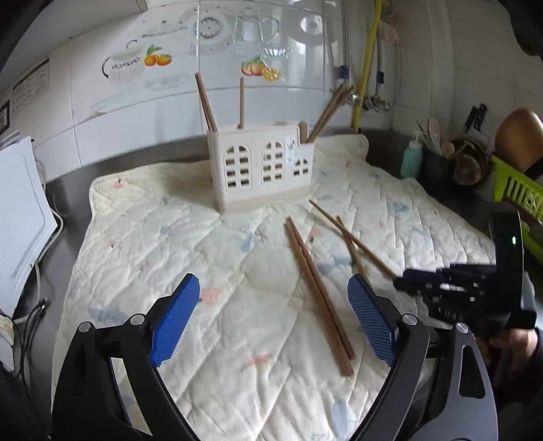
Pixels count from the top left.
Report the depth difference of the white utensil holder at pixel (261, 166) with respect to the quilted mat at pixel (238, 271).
roughly 9.4cm

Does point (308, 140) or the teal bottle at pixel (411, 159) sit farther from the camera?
the teal bottle at pixel (411, 159)

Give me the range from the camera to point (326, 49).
roughly 42.2cm

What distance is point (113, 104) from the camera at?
roughly 30.9cm

